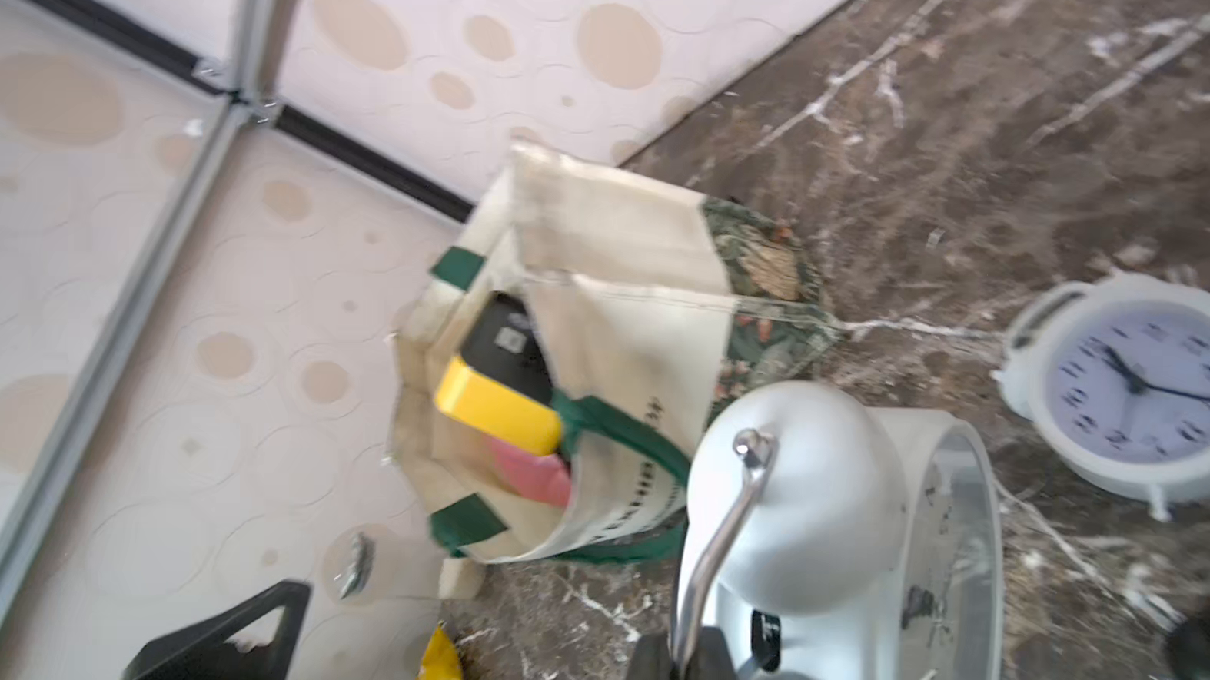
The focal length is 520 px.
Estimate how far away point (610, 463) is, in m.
0.292
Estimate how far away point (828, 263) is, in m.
0.419
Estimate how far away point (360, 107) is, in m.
0.733
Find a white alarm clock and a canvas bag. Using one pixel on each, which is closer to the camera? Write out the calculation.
White alarm clock: at (1141, 373), depth ≈ 23.8 cm
Canvas bag: at (669, 289), depth ≈ 33.6 cm
Depths: 23.8 < 33.6
Closer: white alarm clock
